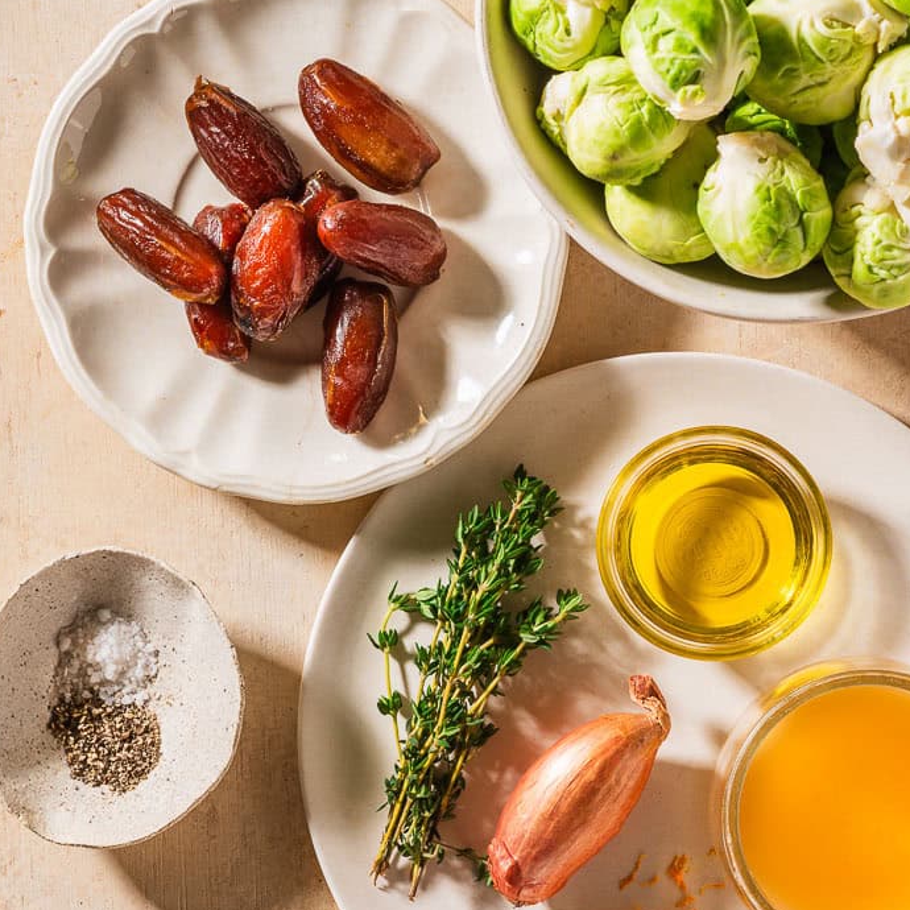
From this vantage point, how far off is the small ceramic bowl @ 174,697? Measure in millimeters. 580 mm
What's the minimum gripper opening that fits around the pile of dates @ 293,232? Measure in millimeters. 108 mm
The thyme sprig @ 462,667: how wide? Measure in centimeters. 4.2 cm
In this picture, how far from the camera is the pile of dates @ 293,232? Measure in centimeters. 54.3 cm
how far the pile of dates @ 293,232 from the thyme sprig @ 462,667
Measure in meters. 0.135 m
